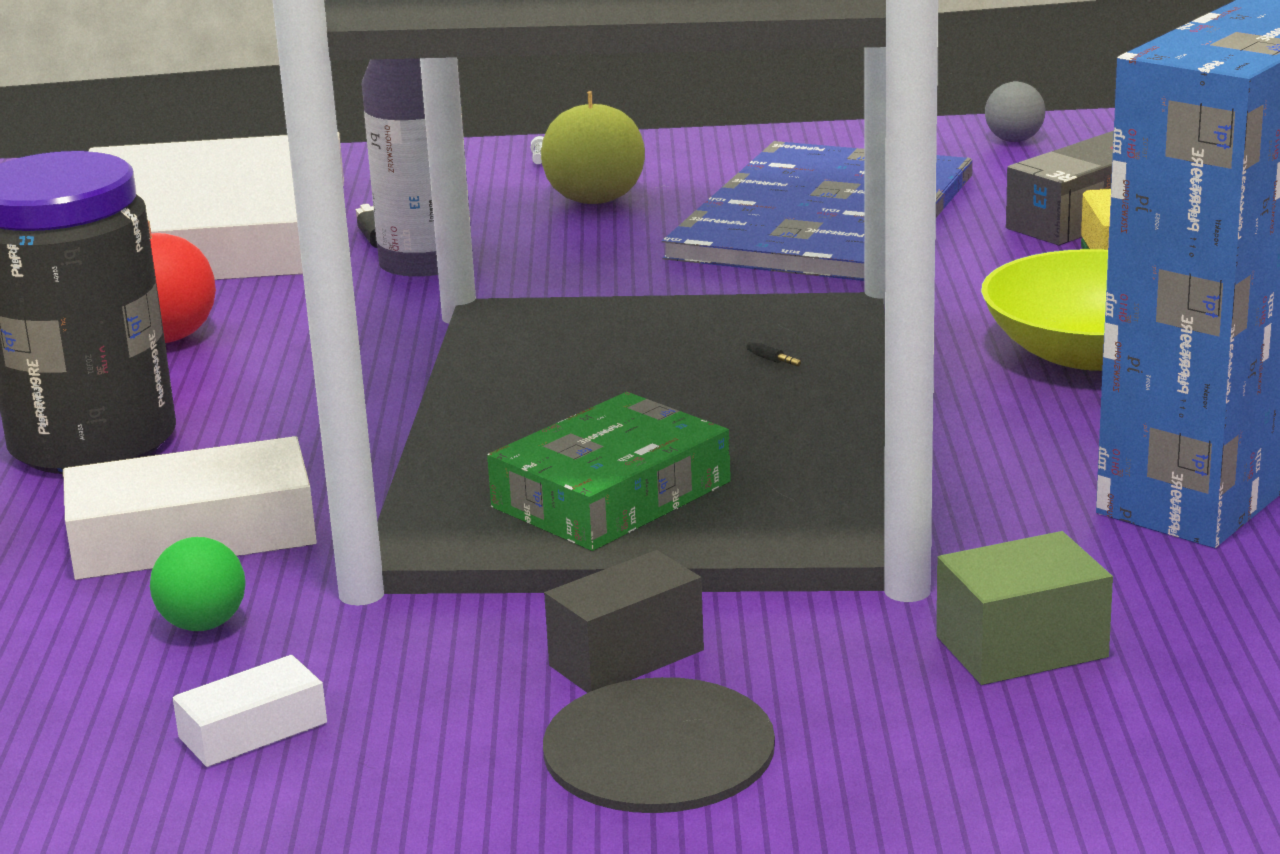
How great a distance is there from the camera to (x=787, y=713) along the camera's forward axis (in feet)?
2.920

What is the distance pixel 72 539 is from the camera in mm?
1006

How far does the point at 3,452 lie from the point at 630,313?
13.33 inches

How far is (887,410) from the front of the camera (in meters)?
0.935

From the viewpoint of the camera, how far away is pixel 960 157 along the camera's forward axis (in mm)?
1461

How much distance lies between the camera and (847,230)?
1.347 metres

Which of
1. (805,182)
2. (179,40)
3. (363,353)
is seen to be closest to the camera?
(363,353)

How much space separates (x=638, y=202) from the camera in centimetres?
144.4

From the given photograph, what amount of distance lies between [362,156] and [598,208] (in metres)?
0.206

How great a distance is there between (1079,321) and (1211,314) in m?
0.270

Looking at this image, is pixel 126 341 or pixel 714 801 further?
pixel 126 341

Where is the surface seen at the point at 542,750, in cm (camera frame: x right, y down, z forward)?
(-3.7, 12.4, 87.3)

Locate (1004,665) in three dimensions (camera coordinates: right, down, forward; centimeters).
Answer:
(14.4, 9.4, 90.1)

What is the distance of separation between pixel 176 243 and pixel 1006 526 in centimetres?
49.5

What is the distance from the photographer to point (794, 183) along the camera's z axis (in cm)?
142.9

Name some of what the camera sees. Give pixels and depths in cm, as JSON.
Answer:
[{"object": "block", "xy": [249, 710], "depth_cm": 87.3}]

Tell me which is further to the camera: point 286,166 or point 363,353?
point 286,166

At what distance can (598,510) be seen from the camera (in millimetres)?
989
